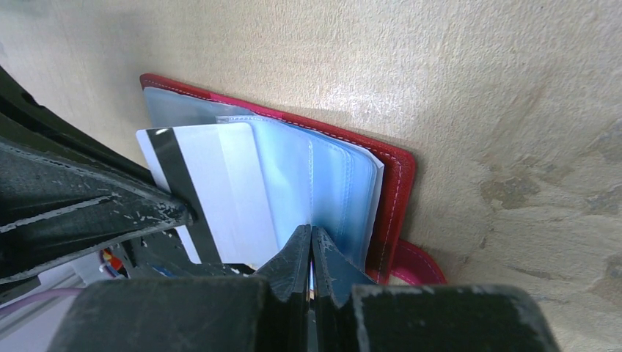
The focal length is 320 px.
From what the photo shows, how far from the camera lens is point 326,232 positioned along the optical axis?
0.454 feet

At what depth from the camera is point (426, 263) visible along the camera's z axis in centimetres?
12.3

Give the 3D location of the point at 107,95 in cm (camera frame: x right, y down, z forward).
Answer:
(-14.5, -5.9, 21.8)

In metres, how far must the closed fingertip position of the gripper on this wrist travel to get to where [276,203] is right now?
0.024

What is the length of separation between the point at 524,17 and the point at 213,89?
12.6 centimetres

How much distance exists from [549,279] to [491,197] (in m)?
0.034

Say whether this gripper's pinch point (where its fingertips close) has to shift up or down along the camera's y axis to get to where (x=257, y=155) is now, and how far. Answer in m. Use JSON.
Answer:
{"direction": "up", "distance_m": 0.038}

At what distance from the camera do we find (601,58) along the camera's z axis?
0.237ft

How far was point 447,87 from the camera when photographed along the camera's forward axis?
0.308 feet

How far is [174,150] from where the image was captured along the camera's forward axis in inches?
5.61

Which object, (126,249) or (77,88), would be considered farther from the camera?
(126,249)

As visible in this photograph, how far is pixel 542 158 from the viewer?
8.9cm

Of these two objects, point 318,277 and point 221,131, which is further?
point 221,131

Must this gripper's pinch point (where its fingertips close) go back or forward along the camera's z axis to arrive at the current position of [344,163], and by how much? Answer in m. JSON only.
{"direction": "back", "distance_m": 0.029}

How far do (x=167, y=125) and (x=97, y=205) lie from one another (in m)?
0.062

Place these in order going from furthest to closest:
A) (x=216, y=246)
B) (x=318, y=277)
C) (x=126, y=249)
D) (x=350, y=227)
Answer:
(x=126, y=249), (x=216, y=246), (x=350, y=227), (x=318, y=277)

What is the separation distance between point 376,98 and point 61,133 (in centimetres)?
13.2

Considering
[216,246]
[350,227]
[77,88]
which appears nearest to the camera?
[350,227]

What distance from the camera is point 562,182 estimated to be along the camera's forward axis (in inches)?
3.49

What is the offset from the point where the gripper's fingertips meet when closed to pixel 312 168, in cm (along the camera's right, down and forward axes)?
(0.0, -3.1, -1.9)

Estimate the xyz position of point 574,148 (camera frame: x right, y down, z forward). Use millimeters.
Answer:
(68, -8, 83)

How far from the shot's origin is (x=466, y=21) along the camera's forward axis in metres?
0.084

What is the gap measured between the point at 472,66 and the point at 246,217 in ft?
0.400

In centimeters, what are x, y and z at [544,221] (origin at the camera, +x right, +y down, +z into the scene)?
(7.0, 1.3, 9.6)

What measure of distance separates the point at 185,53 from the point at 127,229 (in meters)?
0.089

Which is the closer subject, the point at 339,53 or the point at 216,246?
the point at 339,53

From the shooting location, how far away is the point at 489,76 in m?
0.086
